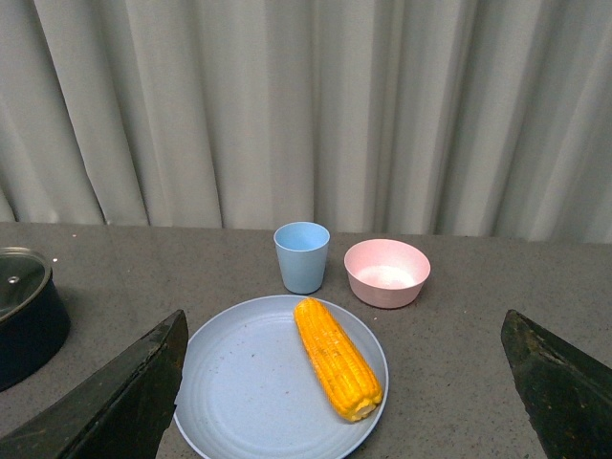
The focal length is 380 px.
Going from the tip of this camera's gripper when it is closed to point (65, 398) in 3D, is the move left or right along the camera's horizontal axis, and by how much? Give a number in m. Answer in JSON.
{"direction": "left", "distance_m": 0.051}

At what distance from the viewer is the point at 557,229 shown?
67.2cm

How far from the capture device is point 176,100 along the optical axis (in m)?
0.582

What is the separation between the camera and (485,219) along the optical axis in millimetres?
680

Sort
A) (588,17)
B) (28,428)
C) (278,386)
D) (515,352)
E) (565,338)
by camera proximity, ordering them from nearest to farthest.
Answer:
1. (28,428)
2. (515,352)
3. (278,386)
4. (565,338)
5. (588,17)

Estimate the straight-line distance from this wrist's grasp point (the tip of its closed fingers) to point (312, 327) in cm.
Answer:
33.9

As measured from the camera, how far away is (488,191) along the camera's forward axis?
65.0 centimetres

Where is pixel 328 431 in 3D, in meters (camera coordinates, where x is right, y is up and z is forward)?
(0.021, -0.190, 0.364)

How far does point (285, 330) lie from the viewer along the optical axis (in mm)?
479

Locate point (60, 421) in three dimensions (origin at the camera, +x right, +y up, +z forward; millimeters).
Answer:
(-41, -31, 63)

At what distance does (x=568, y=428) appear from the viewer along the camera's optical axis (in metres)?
0.077

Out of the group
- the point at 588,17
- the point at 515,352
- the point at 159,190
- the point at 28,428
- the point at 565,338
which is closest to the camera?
the point at 28,428

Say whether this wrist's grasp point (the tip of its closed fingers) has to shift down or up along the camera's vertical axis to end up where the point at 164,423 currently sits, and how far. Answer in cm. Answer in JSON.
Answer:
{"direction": "down", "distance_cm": 2.1}

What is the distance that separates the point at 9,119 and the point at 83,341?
426 millimetres

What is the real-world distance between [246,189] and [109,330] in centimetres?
31.3

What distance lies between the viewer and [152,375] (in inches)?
3.14

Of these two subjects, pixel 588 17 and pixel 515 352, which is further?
pixel 588 17

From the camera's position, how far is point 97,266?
61.6cm

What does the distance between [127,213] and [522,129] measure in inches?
28.10

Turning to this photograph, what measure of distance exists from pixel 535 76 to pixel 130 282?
0.691 metres

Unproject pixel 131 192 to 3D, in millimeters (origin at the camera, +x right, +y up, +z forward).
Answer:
(-320, 76, 694)

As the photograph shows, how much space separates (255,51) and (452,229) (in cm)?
46.2

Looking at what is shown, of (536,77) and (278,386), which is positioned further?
(536,77)

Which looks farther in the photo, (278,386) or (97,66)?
(97,66)

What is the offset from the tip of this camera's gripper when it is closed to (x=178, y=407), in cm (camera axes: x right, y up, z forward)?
(-13.3, -14.7, 26.8)

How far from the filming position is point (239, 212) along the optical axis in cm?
70.5

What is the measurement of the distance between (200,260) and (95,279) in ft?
0.526
